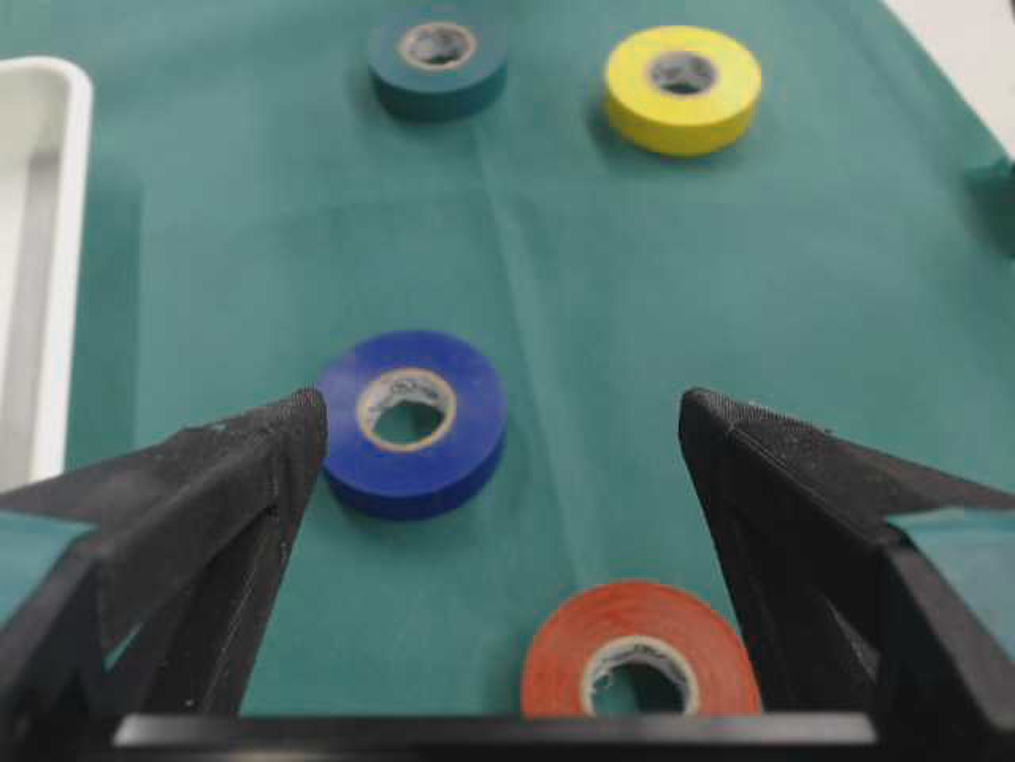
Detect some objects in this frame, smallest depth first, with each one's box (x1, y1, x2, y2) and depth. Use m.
- red tape roll: [522, 581, 761, 716]; 0.329 m
- blue tape roll: [317, 330, 506, 519]; 0.363 m
- white plastic tray: [0, 57, 92, 491]; 0.477 m
- yellow tape roll: [606, 27, 761, 156]; 0.501 m
- blue tape roll: [368, 5, 506, 121]; 0.514 m

